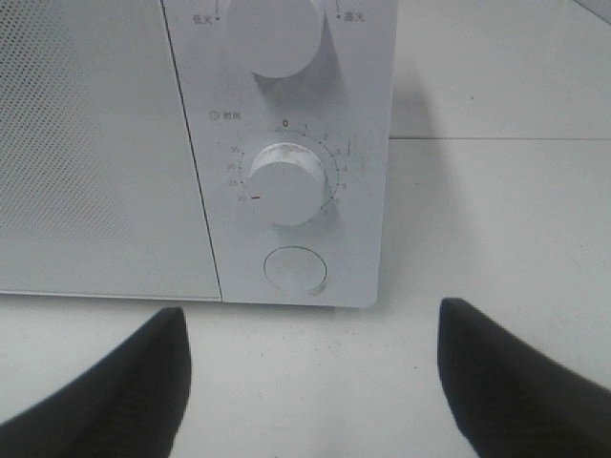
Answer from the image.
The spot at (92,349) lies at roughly 9cm from the camera.
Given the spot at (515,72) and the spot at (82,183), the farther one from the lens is the spot at (515,72).
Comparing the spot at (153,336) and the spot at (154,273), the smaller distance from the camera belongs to the spot at (153,336).
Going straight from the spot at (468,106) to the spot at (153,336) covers 53cm.
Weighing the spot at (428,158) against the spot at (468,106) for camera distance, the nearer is the spot at (428,158).
